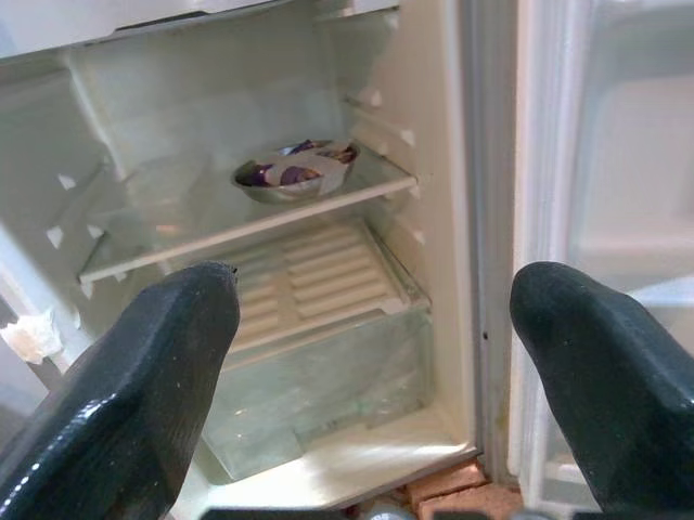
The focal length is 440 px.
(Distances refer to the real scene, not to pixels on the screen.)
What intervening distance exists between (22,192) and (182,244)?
14.7 centimetres

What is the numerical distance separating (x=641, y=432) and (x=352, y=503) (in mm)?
651

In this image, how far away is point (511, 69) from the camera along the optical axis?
30.6cm

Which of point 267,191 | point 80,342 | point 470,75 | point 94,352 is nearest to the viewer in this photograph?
point 94,352

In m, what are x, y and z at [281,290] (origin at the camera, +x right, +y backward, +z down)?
(-0.099, -0.634, 0.043)

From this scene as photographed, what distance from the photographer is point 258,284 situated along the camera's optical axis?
25.87 inches

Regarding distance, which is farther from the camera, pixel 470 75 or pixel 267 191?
pixel 267 191

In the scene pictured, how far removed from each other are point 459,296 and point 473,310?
2.2 cm

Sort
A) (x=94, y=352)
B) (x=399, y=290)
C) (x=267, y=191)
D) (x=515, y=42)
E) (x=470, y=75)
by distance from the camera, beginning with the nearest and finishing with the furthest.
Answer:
1. (x=94, y=352)
2. (x=515, y=42)
3. (x=470, y=75)
4. (x=267, y=191)
5. (x=399, y=290)

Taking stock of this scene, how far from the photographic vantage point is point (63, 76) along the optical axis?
552mm

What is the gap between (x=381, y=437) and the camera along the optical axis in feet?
2.239

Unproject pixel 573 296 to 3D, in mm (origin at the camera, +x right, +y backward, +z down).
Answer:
(41, -81, 7)

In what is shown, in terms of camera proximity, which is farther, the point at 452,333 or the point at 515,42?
the point at 452,333

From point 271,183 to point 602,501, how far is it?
46.8cm

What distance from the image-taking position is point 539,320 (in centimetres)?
9.2

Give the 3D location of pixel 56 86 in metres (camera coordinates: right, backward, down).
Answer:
(-0.354, -0.528, -0.211)

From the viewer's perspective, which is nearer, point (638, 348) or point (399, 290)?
point (638, 348)

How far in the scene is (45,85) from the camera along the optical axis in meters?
0.499

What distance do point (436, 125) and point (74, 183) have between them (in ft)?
1.339

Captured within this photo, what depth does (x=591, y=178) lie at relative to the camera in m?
0.342

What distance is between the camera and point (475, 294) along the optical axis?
1.556 feet

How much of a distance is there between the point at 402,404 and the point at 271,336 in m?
0.268

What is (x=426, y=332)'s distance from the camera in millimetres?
630
